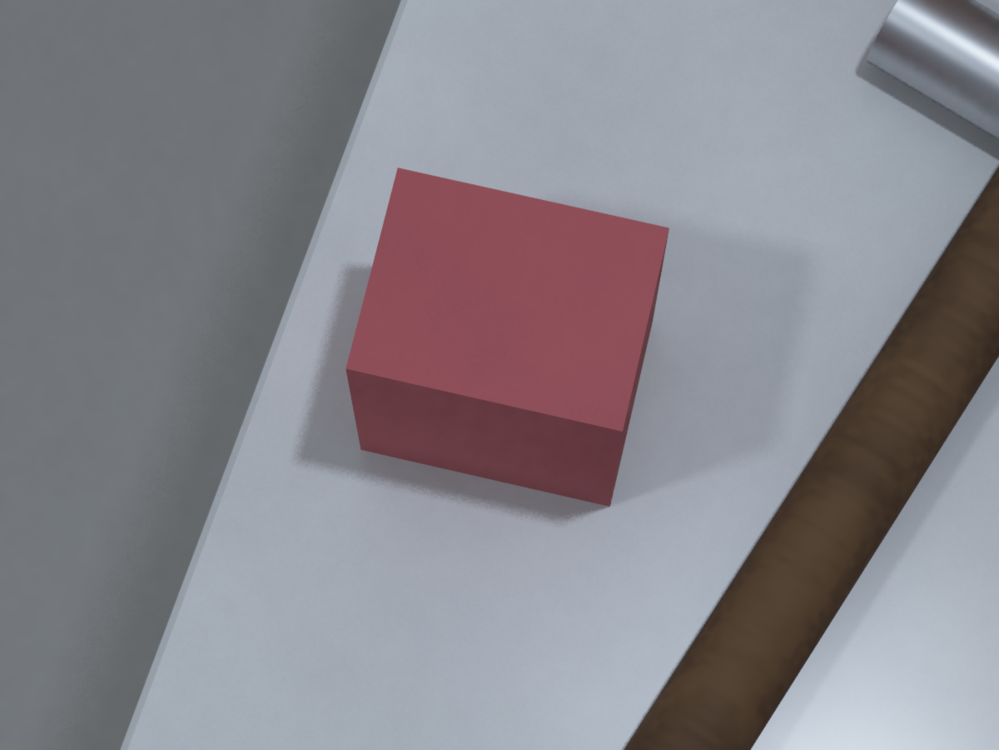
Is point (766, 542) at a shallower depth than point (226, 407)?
Yes.

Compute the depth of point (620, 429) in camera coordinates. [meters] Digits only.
0.638

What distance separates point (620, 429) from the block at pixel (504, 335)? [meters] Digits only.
0.034

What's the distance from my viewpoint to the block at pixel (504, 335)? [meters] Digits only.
0.644

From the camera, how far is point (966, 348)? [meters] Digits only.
0.694

